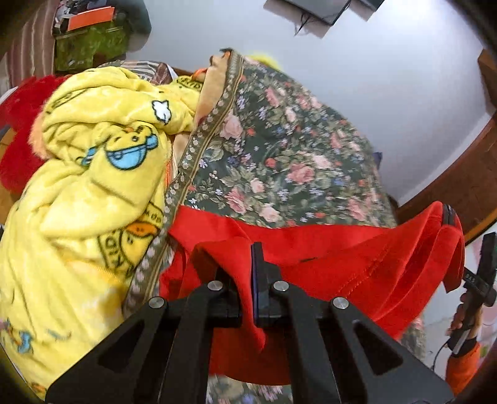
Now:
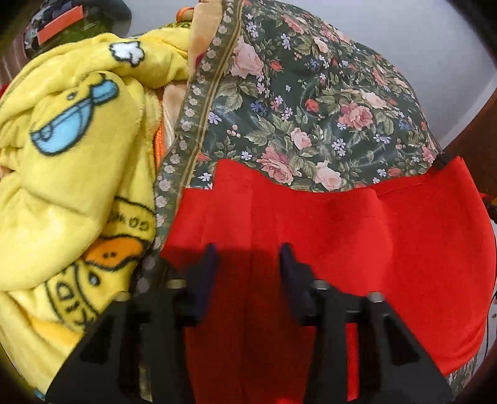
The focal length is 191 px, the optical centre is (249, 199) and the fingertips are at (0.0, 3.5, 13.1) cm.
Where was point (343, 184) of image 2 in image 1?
[279, 219]
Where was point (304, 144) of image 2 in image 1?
[258, 190]
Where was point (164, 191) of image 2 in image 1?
[168, 204]
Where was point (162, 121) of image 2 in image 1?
[171, 159]
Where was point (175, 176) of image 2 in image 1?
[175, 196]
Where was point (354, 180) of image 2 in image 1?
[288, 217]
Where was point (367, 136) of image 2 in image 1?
[306, 189]
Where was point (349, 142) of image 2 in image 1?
[291, 192]
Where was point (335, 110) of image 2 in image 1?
[287, 167]
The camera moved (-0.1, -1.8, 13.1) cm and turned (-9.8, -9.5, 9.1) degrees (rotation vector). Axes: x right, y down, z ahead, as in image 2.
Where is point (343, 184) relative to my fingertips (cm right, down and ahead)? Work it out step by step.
Same point in image 1: (279, 219)
Lens distortion: too large to triangulate
Depth by eye ≈ 22.2 cm
Right of the camera ≈ 12.0 cm
Down from the camera ≈ -1.9 cm
From the fingertips = (right, down, depth) - fingertips = (12.0, -1.9, 22.2) - (0.0, 3.5, 13.1) = (12.0, -5.4, 9.1) cm
Between the fingers? no
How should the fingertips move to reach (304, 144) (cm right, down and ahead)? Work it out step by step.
Same point in image 1: (258, 190)
Lens distortion: too large to triangulate
Depth by eye ≈ 25.5 cm
Right of the camera ≈ 7.8 cm
Down from the camera ≈ -7.8 cm
From the fingertips = (right, down, depth) - fingertips = (7.8, -7.8, 25.5) - (0.0, 3.5, 13.1) = (7.8, -11.3, 12.4) cm
Between the fingers? no
